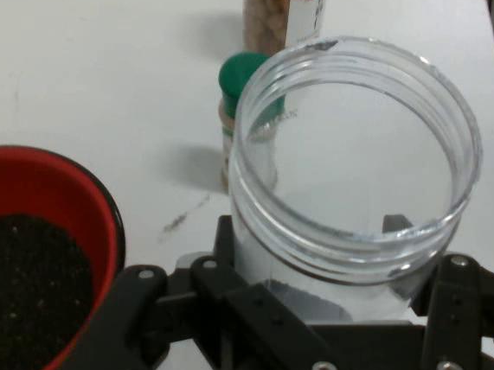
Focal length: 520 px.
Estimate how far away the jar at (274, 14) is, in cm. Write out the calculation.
Actual span ≈ 5.9 cm
Edge pixels: (244, 14), (322, 14)
Span in pixels = 322 − 244 = 78 px
Depth = focal length × actual span ÷ span in pixels = 520 × 5.9 ÷ 78 = 39.3 cm
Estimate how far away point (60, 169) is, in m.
0.307
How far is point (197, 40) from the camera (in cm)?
45.7
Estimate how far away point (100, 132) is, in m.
0.401
